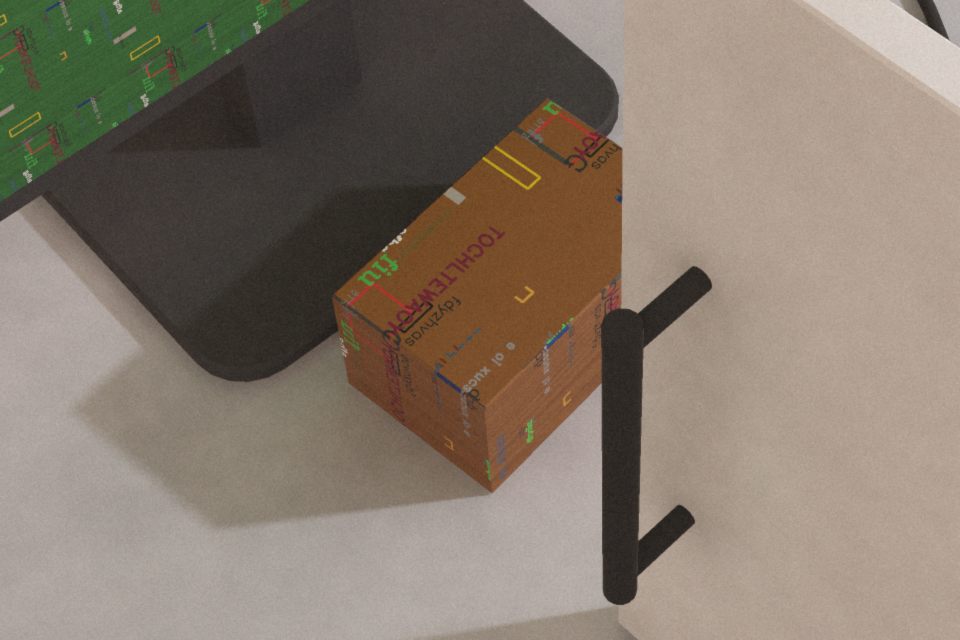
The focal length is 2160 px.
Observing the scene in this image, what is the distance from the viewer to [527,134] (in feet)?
2.78

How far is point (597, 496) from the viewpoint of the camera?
831 mm

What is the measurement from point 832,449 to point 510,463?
0.877 feet

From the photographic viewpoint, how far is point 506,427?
806mm

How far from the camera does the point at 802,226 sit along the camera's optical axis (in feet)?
1.69

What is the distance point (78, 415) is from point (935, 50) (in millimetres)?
497

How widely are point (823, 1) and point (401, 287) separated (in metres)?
0.37

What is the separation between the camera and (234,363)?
860 mm

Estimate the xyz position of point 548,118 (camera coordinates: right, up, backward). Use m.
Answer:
(0.027, 0.079, -0.850)

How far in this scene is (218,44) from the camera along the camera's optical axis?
2.746 feet

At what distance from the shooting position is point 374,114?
925 mm

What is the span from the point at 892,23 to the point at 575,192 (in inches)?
15.04

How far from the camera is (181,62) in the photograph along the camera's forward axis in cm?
82.9

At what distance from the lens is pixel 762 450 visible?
0.61m

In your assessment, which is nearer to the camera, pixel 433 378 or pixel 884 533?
pixel 884 533

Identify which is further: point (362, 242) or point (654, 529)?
point (362, 242)

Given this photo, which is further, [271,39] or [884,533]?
[271,39]

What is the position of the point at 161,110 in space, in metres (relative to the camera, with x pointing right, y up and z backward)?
(-0.124, 0.082, -0.841)

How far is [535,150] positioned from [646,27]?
1.090 ft

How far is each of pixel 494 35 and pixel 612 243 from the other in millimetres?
168

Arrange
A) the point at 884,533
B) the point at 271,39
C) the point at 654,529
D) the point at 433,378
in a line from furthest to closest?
the point at 271,39, the point at 433,378, the point at 654,529, the point at 884,533

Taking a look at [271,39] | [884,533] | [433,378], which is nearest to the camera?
[884,533]

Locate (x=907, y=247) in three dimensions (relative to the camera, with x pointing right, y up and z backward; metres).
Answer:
(0.096, 0.016, -0.484)
